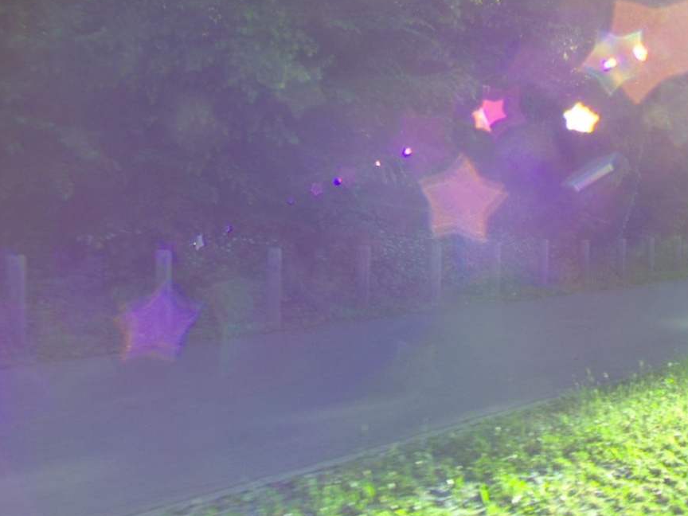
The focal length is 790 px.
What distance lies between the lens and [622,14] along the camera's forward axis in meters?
15.9

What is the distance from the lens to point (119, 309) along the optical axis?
8.40 meters

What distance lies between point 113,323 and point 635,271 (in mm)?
12719

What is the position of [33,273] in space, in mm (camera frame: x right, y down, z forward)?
(-3466, 176, 8498)

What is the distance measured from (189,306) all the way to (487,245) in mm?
6606

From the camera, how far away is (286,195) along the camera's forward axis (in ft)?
34.7

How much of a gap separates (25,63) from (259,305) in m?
3.75

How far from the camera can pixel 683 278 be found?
57.0ft

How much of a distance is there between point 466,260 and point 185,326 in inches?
255

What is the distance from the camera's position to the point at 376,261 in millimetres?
12377

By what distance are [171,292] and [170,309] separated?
0.56 ft

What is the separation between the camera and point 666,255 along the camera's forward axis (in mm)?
20135

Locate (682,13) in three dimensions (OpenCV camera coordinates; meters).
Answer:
(6.82, -4.82, 16.67)

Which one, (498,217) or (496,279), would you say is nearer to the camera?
(496,279)

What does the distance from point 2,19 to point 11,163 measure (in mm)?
1671

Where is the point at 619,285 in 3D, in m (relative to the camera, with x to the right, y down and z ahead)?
(5.01, 0.46, 15.30)

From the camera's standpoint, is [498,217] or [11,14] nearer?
[11,14]

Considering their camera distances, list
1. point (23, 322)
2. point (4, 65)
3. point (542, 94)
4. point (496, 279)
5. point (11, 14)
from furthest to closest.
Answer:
point (542, 94)
point (496, 279)
point (4, 65)
point (11, 14)
point (23, 322)

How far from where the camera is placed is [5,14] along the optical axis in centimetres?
783

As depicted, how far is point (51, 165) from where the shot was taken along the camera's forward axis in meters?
8.32

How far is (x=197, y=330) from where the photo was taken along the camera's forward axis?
27.1 feet

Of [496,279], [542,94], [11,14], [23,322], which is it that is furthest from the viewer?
[542,94]
